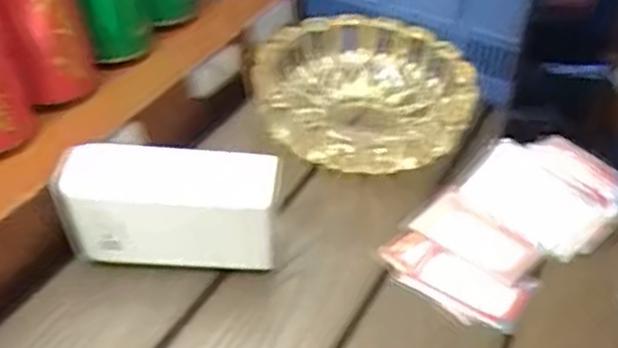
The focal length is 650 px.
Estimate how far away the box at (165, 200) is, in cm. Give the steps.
Edges: (50, 188), (276, 202)
Actual size ~ 15.5 cm
Size in pixels = sqrt((276 - 50)**2 + (202 - 188)**2) = 226 px
Depth = focal length * actual size / size in pixels = 650 * 15.5 / 226 = 44.6 cm
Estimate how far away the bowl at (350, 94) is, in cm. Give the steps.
Edges: (252, 94), (479, 94)
Actual size ~ 19.8 cm
Size in pixels = 479 - 252 = 227 px
Depth = focal length * actual size / size in pixels = 650 * 19.8 / 227 = 56.7 cm
